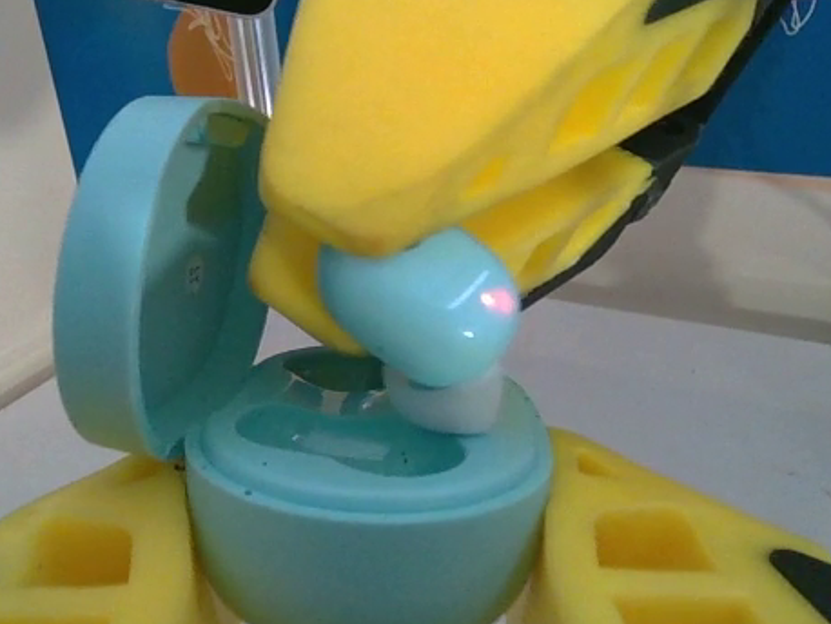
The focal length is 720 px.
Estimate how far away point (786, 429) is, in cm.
50.5
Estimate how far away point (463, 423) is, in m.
0.071
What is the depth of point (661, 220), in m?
0.706
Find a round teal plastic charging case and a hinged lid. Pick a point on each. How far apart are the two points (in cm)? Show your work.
Round teal plastic charging case: pixel (354, 528), depth ≈ 6.0 cm
Hinged lid: pixel (156, 311), depth ≈ 7.0 cm
Gap across the image ≈ 2.6 cm
Depth gap = 7.0 − 6.0 = 1.0 cm
Distance = √(gap across the image² + depth gap²) = √(2.6² + 1.0²) = 2.8 cm
